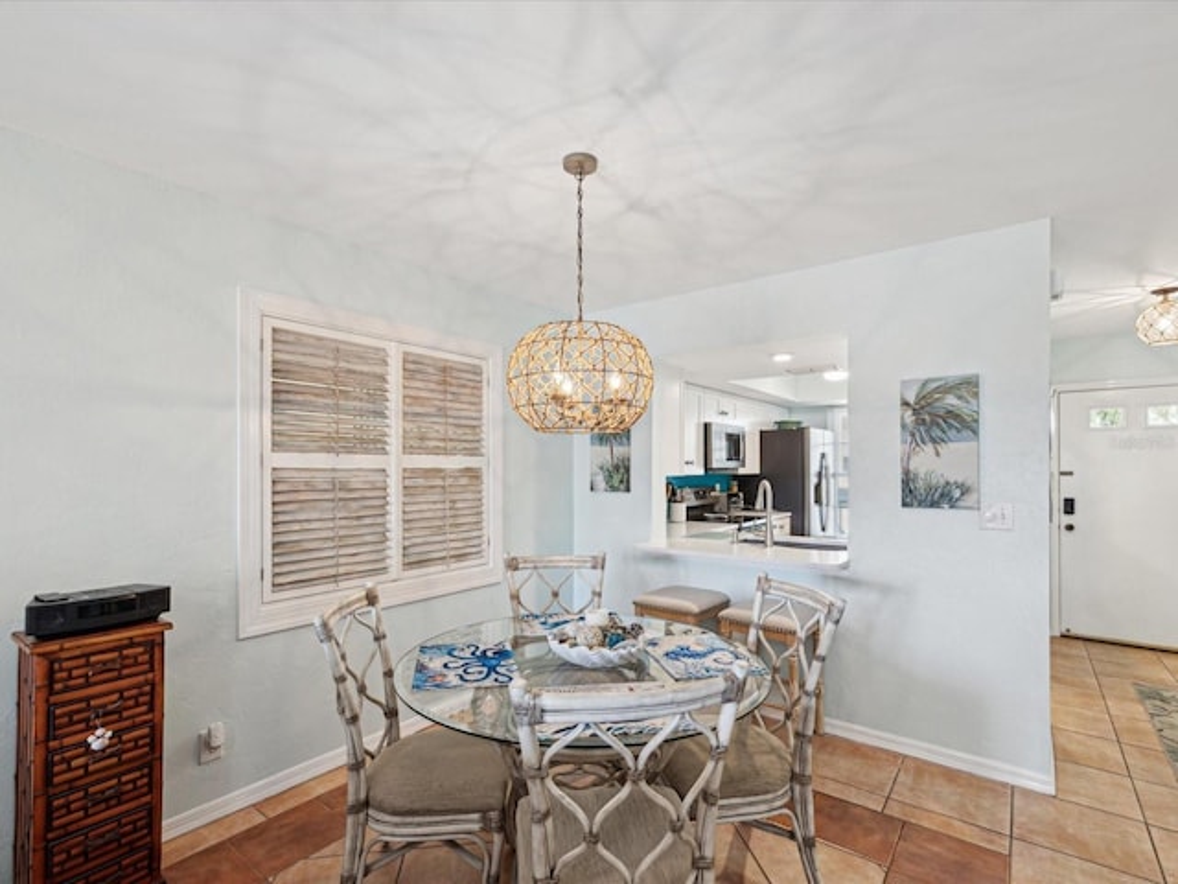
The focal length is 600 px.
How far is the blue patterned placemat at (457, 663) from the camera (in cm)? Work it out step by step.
Opposite edges: (414, 666), (515, 666)
True size ≈ 33.9 cm
Size in the image = 515 - 414 = 101 px
Depth = focal length * true size / size in the image = 600 * 33.9 / 101 = 201.4 cm
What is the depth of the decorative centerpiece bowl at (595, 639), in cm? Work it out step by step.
Opposite edges: (547, 639), (641, 639)
True size ≈ 30.4 cm
Size in the image = 641 - 547 = 94 px
Depth = focal length * true size / size in the image = 600 * 30.4 / 94 = 194.0 cm
